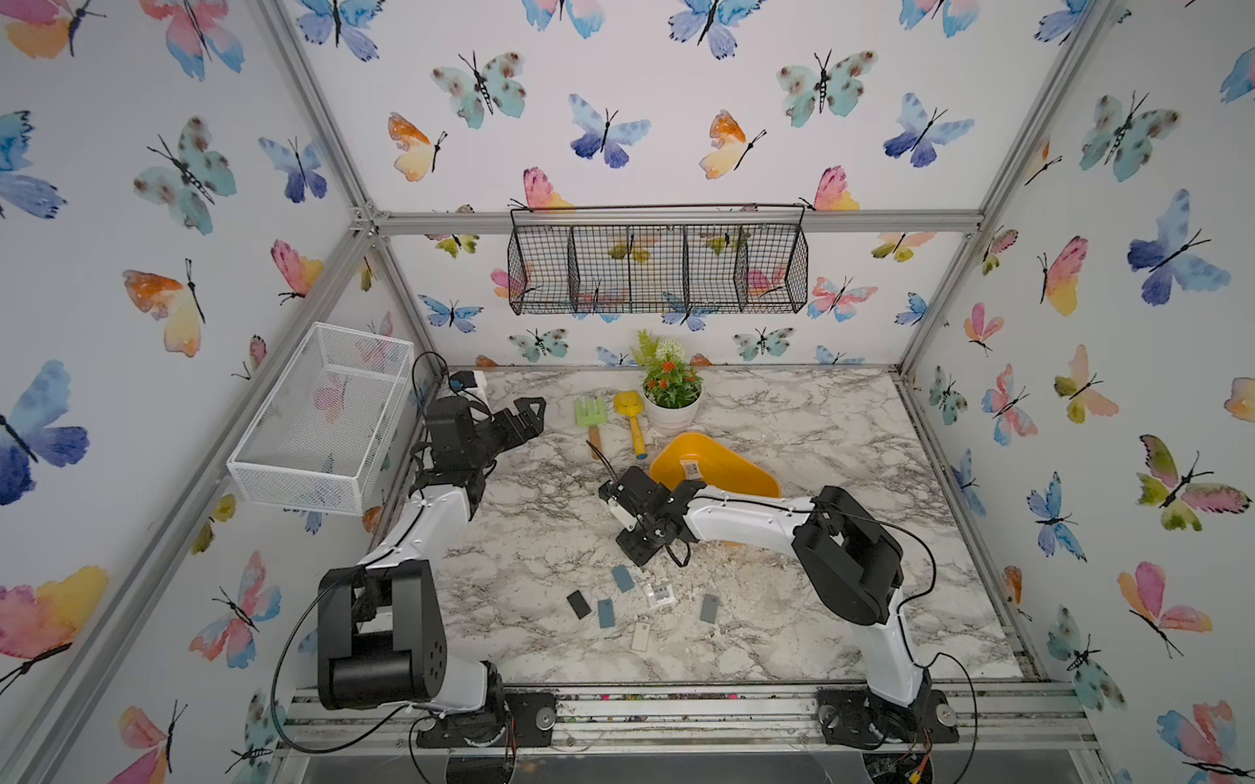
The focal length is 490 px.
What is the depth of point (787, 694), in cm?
78.5
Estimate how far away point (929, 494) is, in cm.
100.8
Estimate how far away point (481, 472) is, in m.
0.697
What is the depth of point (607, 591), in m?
0.884
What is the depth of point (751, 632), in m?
0.842
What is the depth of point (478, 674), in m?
0.650
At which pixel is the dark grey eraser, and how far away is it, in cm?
(578, 604), 86.8 cm
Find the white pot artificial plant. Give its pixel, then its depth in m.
(671, 389), 0.986 m
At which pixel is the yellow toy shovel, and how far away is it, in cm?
(630, 403), 113.6 cm
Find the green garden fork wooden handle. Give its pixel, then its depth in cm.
(588, 415), 113.7 cm
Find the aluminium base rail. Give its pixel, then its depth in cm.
(750, 717), 76.7 cm
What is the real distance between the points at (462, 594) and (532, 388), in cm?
50.7
